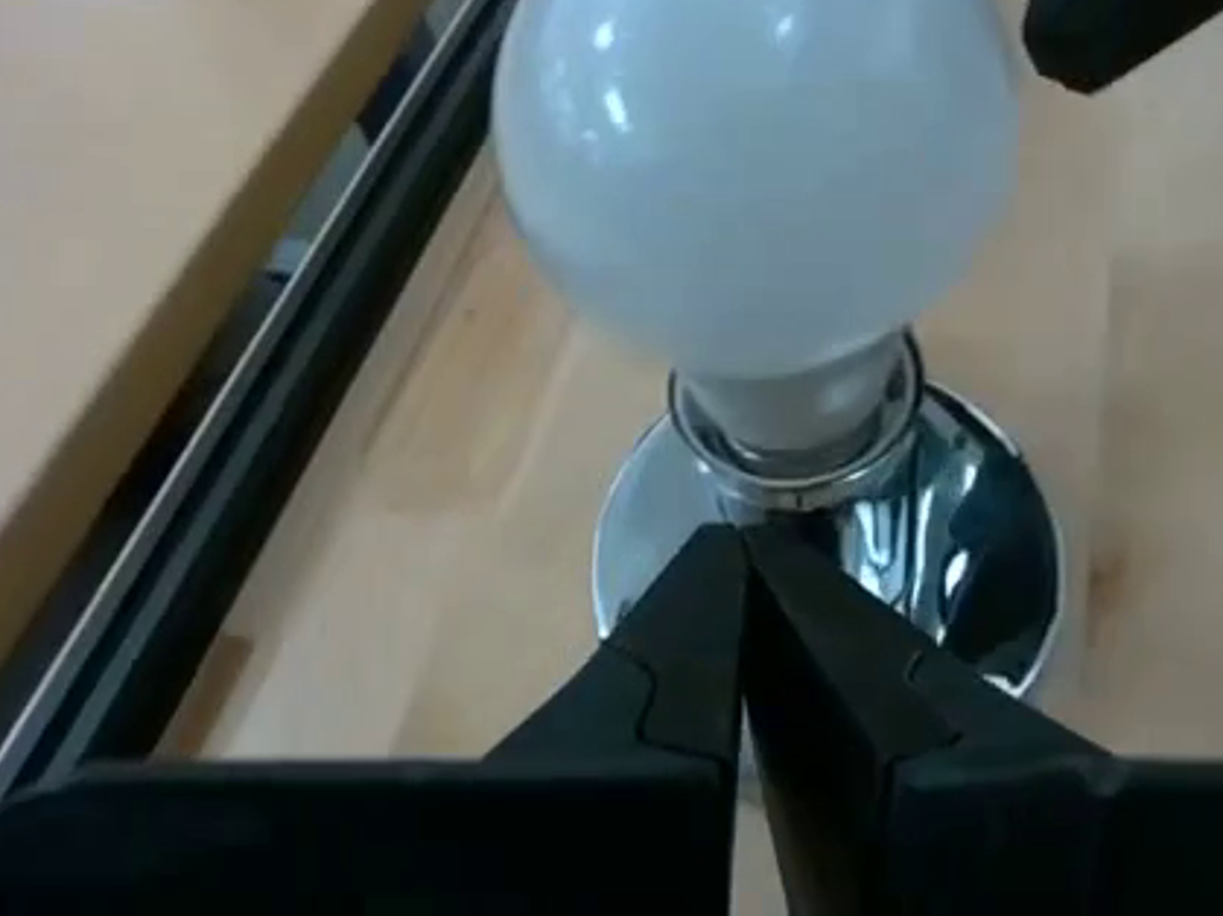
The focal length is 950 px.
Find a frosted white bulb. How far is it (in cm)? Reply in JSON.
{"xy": [757, 74], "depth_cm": 9.1}
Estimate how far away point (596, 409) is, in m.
0.25
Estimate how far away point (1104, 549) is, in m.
0.20
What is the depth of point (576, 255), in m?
0.10
